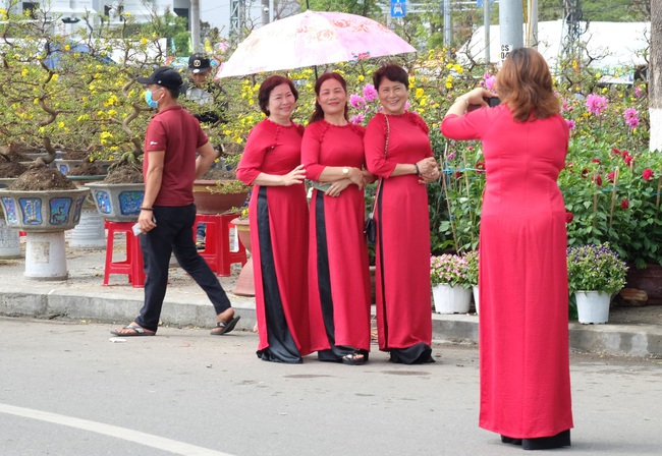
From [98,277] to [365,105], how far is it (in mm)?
3016

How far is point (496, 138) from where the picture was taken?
218 inches

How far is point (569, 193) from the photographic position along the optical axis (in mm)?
8984

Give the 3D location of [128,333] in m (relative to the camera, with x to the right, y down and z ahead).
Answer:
(-1.43, 0.75, 8.94)

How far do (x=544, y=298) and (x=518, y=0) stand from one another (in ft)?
17.7

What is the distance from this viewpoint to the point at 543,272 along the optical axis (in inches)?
217

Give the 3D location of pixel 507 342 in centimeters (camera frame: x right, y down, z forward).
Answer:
(78, 50, 556)

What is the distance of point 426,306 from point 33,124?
767 centimetres

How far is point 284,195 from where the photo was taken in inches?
313

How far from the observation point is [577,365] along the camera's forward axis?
7895 mm

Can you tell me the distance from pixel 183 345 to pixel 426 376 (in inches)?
77.5

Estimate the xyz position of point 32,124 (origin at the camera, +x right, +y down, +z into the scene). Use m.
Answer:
(-3.37, -1.16, 14.22)

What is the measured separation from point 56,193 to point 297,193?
375cm

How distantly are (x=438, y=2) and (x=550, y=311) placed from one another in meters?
41.9

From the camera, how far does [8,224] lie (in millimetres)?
11328

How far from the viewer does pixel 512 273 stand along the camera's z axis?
5.55 metres

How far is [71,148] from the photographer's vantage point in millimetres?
16125

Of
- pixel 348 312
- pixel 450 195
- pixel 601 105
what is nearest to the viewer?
pixel 348 312

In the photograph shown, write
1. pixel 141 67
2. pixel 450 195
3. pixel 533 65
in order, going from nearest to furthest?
pixel 533 65
pixel 450 195
pixel 141 67

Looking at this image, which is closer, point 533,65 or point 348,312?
point 533,65

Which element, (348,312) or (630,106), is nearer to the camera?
(348,312)

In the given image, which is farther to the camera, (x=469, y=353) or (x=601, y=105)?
(x=601, y=105)

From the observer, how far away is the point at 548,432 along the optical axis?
5449mm
